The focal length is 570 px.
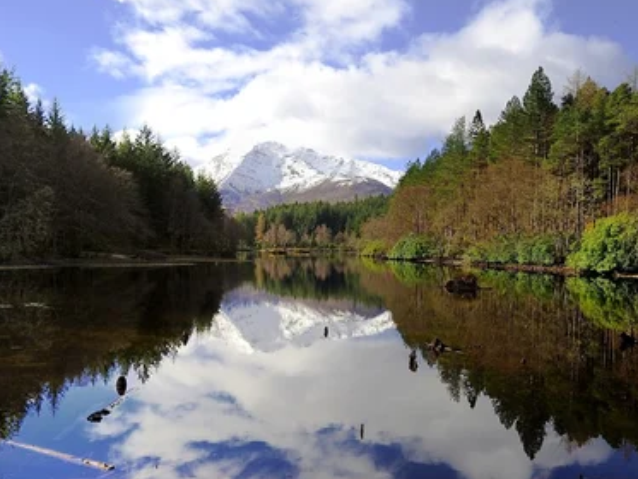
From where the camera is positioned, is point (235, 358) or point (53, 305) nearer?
point (235, 358)

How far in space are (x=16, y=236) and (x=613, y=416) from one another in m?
55.1

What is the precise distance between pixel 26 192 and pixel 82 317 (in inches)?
1505

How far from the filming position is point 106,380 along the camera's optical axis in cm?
1501

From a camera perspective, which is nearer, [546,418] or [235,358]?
[546,418]

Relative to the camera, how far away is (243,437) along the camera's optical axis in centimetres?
1115

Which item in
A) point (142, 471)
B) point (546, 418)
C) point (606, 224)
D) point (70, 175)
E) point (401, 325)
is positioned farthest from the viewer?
point (70, 175)

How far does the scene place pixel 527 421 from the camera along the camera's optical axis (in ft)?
37.9

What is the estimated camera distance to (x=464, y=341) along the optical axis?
21092 mm

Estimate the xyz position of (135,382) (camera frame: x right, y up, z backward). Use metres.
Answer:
(-4.76, -3.74, -15.00)

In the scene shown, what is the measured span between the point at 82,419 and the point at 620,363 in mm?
14803

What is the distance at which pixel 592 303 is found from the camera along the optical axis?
3241 cm

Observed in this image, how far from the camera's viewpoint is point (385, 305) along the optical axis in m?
35.0

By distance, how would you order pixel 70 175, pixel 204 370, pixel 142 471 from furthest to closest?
pixel 70 175 → pixel 204 370 → pixel 142 471

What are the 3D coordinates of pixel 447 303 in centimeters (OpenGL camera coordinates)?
(773, -388, -3382)

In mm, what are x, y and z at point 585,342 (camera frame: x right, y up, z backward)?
(9731, -3779, -20207)

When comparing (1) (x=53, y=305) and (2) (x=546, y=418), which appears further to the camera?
(1) (x=53, y=305)

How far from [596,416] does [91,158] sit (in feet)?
248

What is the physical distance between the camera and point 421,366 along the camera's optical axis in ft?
56.9

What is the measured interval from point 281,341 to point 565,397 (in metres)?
12.4

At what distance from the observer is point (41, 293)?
3380cm

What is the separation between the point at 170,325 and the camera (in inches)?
980

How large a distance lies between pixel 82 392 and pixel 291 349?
8.93 metres
